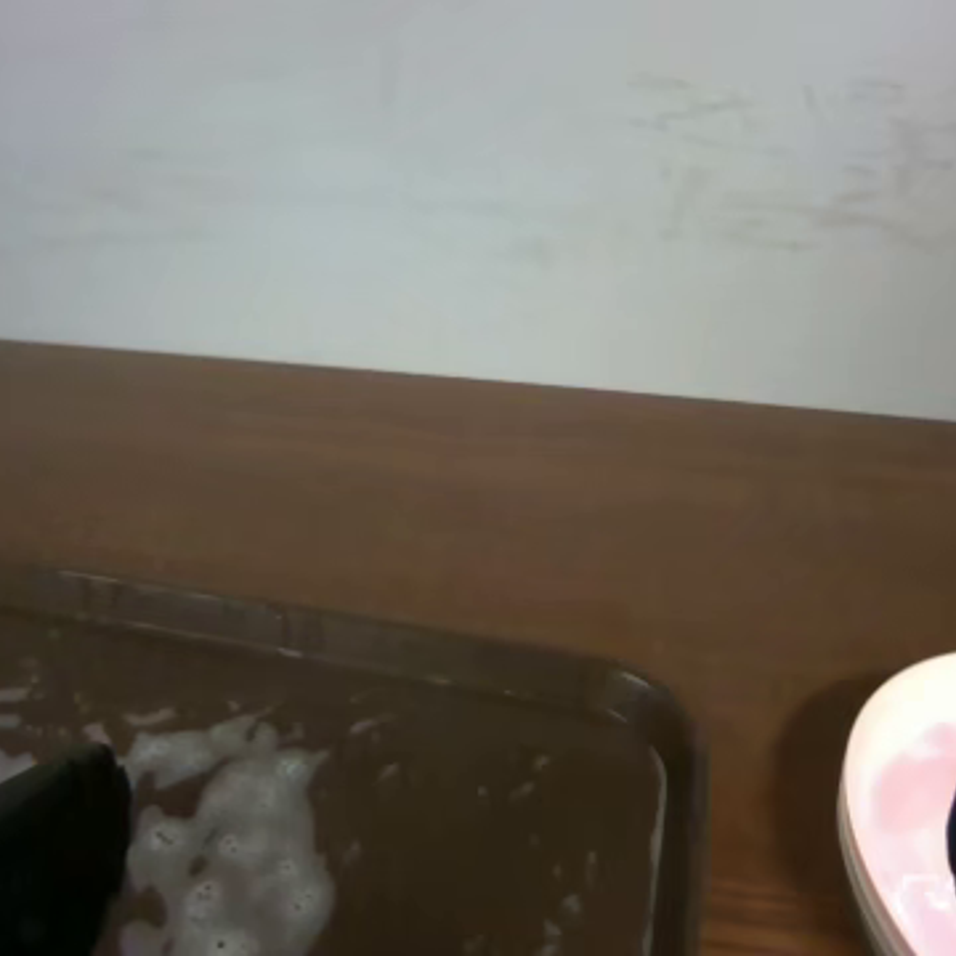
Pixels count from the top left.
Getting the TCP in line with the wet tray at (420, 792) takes 4.1 cm to the left and 15.8 cm down.
